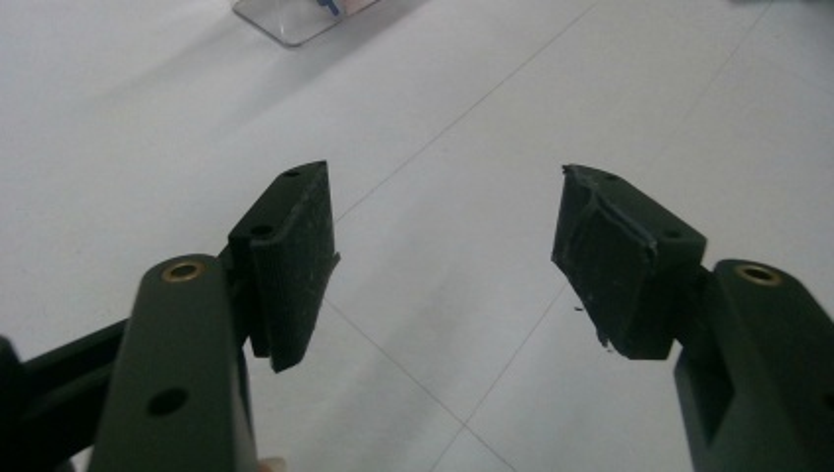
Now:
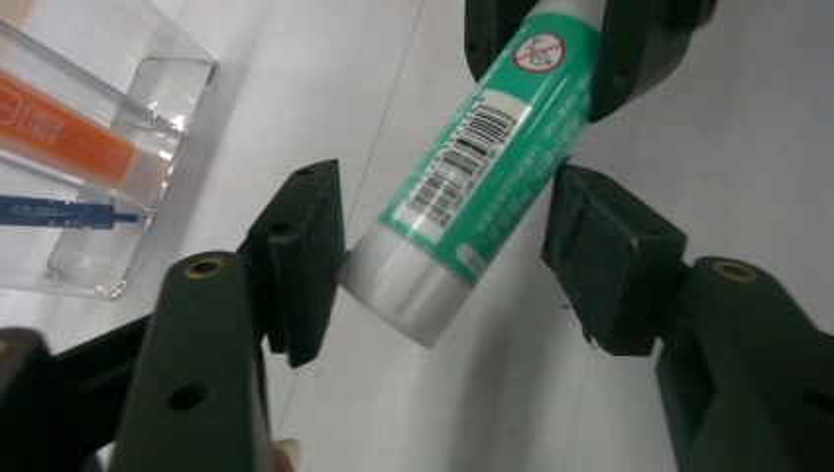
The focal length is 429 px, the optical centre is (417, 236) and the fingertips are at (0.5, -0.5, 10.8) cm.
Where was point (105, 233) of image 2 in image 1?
[308, 6]
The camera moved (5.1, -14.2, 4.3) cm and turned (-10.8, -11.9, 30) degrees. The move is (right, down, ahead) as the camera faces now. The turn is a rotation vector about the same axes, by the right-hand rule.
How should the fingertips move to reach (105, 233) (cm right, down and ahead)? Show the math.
Same point in image 1: (308, 6)
Lens distortion: small
Corrected for the turn = (308, 6) rotated by (10.8, 11.9, -30) degrees = (264, -18)
Shift in y = -18 − 233 = -251 px
Pixels from centre = -18 − 236 = -254 px
Depth = (focal length × move down − pixels from centre × move ahead) / shift = (429 × (-14.2) − (-254) × 4.3) / (-251) = (-6091.8 − (-1092.2)) / (-251) = -4999.6 / (-251) = 19.9 cm
Right of the camera ≈ -14.7 cm
Down from the camera ≈ -0.2 cm
Offset = (right, down, depth) − fingertips = (-14.7, -0.2, 19.9) − (0.5, -0.5, 10.8) = (-15.2, 0.3, 9.1) cm
Between the fingers? no
